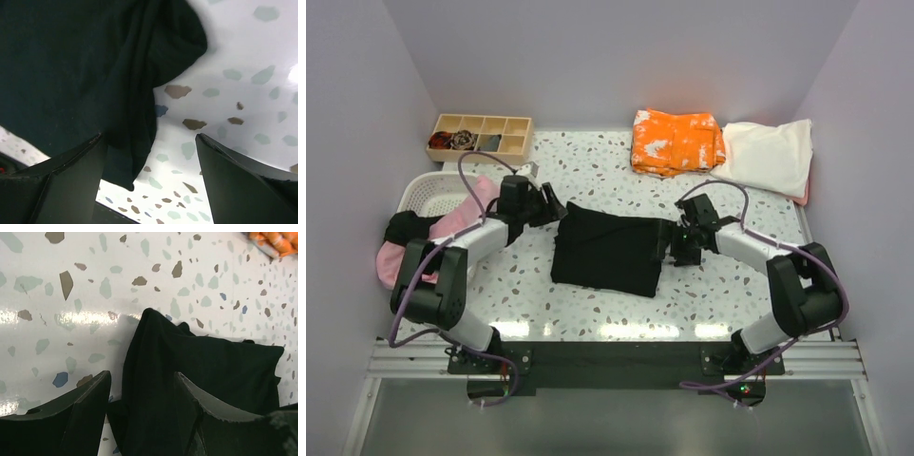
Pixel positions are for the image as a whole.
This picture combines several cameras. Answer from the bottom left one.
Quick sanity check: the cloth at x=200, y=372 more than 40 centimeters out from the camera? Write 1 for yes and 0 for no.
0

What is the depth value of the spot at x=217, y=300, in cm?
27.2 centimeters or so.

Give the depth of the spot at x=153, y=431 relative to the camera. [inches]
8.2 inches or so.

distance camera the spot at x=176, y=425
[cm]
Estimated at 22.3 centimeters.

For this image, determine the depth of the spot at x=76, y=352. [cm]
Roughly 17.9 centimeters from the viewpoint.

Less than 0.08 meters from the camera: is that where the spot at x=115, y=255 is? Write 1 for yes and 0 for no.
0

